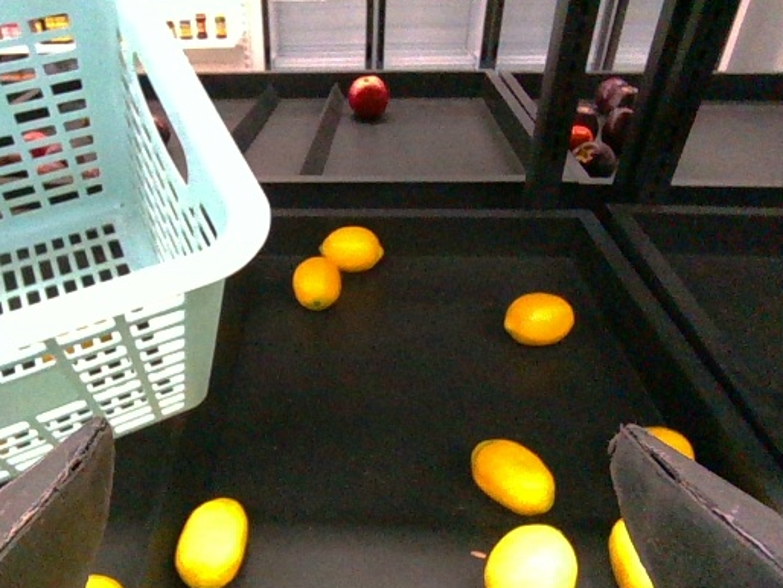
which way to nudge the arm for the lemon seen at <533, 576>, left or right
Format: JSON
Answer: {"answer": "right"}
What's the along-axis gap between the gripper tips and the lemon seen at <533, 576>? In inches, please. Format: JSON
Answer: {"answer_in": 8.8}
